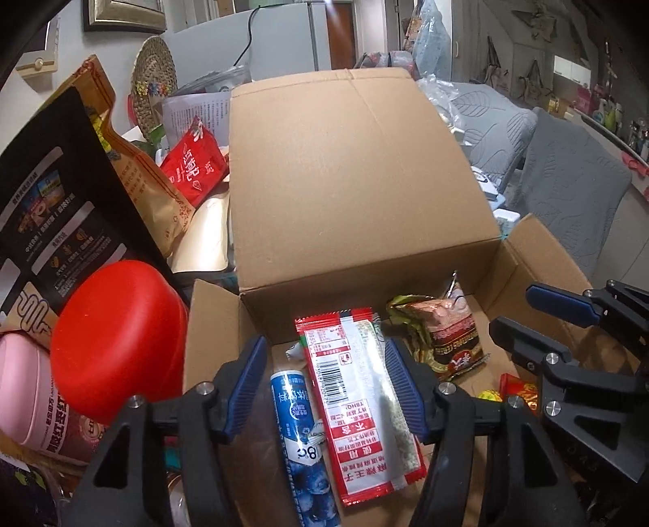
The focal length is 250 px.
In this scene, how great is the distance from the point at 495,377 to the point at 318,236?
0.695 feet

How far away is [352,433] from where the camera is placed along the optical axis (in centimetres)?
13.1

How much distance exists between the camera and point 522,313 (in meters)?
0.173

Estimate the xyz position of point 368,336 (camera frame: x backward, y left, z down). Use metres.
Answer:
(-0.176, -0.033, 0.045)

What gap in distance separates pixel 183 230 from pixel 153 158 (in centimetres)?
22.2

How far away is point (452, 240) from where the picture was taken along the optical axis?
0.601 feet

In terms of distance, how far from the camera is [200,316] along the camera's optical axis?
126 mm

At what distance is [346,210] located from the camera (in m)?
0.185

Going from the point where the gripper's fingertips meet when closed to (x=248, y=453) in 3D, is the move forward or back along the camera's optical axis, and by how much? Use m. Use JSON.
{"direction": "back", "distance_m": 0.025}

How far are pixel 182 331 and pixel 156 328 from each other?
18mm

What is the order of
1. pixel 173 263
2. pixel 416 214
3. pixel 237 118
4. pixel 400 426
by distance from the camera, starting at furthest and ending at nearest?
pixel 173 263 > pixel 237 118 > pixel 416 214 > pixel 400 426

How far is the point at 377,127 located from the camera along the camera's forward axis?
0.674ft

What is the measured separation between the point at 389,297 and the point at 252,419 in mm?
144

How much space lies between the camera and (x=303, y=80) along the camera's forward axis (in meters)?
0.225

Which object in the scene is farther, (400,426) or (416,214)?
(416,214)

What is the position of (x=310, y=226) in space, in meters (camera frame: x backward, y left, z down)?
(-0.181, 0.009, -0.036)

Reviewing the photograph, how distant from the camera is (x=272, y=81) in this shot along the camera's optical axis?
0.225 meters

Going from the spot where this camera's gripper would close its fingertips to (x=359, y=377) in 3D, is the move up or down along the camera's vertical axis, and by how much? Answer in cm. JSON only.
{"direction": "down", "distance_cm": 3.4}

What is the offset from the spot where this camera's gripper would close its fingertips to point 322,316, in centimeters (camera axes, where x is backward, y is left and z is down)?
(-5.3, 0.0, -0.4)

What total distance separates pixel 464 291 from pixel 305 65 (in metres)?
0.798

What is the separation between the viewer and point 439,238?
183mm

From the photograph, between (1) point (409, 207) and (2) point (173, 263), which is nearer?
(1) point (409, 207)

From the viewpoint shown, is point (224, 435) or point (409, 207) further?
point (409, 207)

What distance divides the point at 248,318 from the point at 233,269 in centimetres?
8.5

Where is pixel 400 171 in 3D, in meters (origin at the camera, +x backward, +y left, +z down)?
(-0.195, -0.067, -0.089)

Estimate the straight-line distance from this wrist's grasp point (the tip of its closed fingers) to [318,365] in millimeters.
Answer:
38

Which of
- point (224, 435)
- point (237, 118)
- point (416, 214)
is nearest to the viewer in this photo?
point (224, 435)
